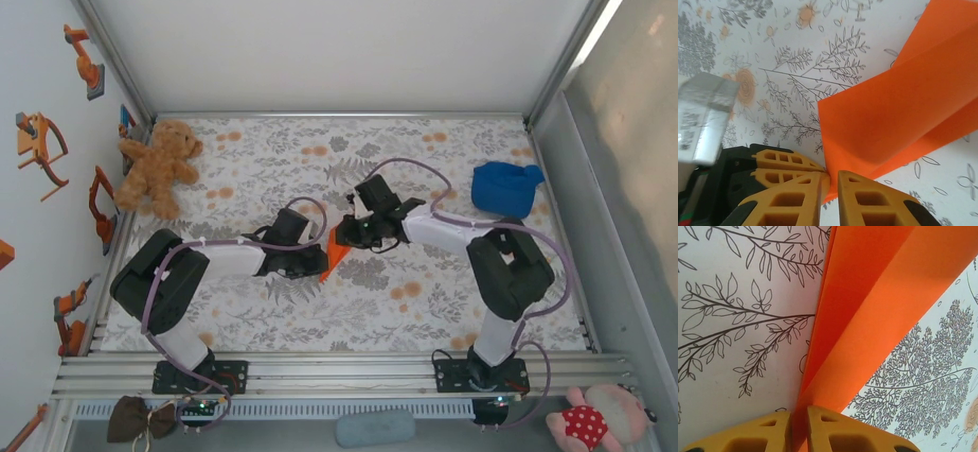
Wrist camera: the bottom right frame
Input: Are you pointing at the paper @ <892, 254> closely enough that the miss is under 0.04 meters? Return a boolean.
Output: False
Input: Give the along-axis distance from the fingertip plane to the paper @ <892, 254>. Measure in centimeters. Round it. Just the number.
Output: 2
